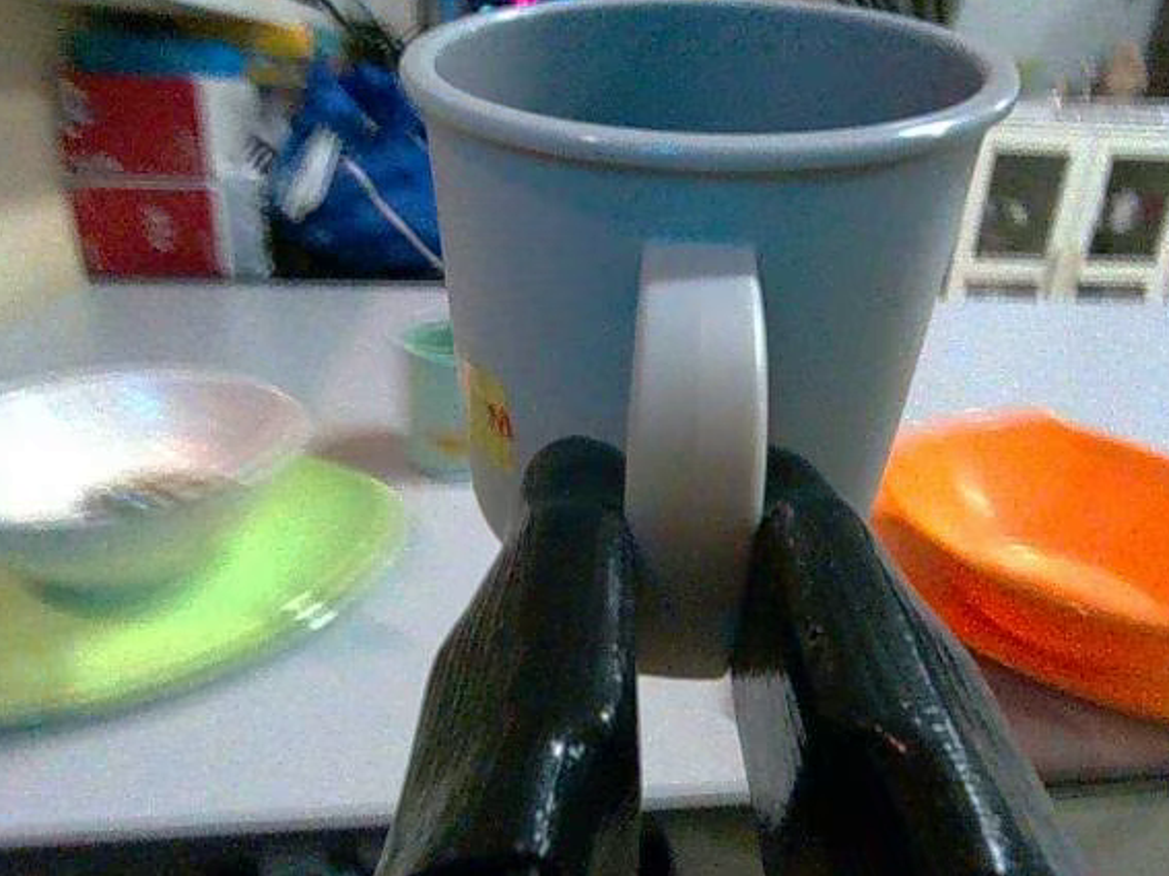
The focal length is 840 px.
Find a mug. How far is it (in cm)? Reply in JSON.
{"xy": [699, 192], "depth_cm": 8.2}
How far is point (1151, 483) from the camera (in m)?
0.41
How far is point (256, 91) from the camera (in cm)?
98.5
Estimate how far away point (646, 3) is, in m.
0.13
